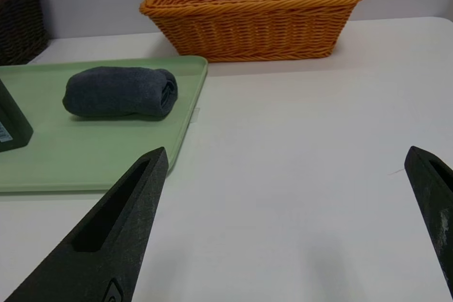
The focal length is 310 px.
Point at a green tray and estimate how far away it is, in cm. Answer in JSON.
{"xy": [79, 153], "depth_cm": 31.3}
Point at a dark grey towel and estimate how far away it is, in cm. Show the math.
Pixel: (109, 92)
Endpoints: (119, 115), (120, 67)
Size in the image = sqrt((120 - 119)^2 + (115 - 67)^2) = 48 px
True size: about 5.1 cm
Distance = focal length * true size / size in the image = 310 * 5.1 / 48 = 32.9 cm
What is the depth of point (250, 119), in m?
0.34
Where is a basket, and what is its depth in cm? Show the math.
Pixel: (225, 28)
Endpoints: (159, 28), (342, 28)
Size in the image = 342 - 159 = 183 px
True size: about 24.7 cm
Distance = focal length * true size / size in the image = 310 * 24.7 / 183 = 41.8 cm
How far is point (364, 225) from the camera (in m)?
0.23
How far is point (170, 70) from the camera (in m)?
0.45
